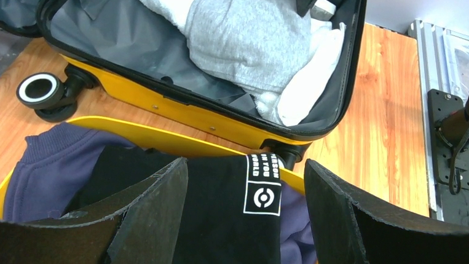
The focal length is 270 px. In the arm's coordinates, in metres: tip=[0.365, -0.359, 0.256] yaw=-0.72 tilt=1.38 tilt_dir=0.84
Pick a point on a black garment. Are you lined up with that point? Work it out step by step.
Black garment: pixel (216, 230)
Going straight down, the gripper lands at: (231, 210)
Gap right in the image ≈ -0.013 m
Gap up in the image ≈ -0.017 m
Image right, in the arm's axes = (cos(yaw), sin(yaw)) = (cos(-0.72), sin(-0.72)) = (0.752, -0.659)
Image up, in the arm's axes = (-sin(yaw), cos(yaw)) = (0.659, 0.752)
Move = gap right × image right + gap up × image up = -0.013 × (0.752, -0.659) + (-0.017) × (0.659, 0.752) = (-0.021, -0.004) m
Target = tip + move = (0.365, -0.359) + (-0.021, -0.004) = (0.344, -0.363) m
Distance to move = √((-0.021)² + (-0.004)²) = 0.021 m
Lined up (within 0.02 m)? 0.021 ≥ 0.02, so no
